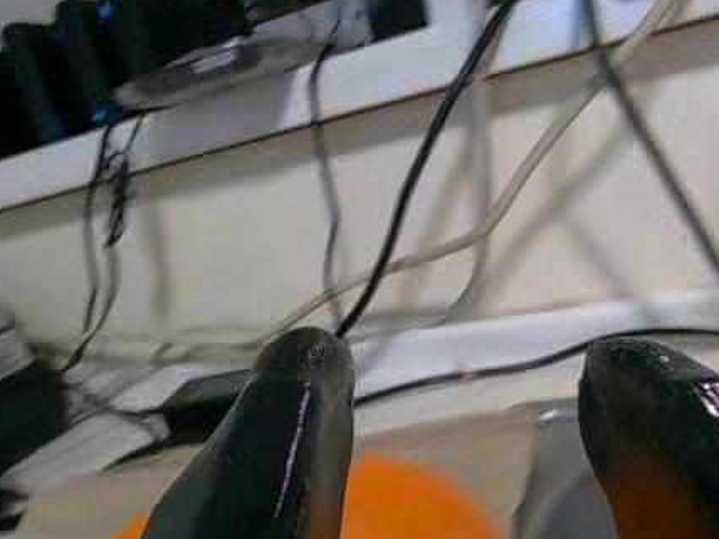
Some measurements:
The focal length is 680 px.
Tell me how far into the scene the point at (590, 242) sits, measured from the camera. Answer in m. 0.447
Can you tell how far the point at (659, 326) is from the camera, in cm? 43.7
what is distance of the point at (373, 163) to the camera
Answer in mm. 485
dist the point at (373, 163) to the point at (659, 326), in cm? 22.6
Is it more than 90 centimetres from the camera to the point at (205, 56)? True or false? False
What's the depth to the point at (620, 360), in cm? 8.9
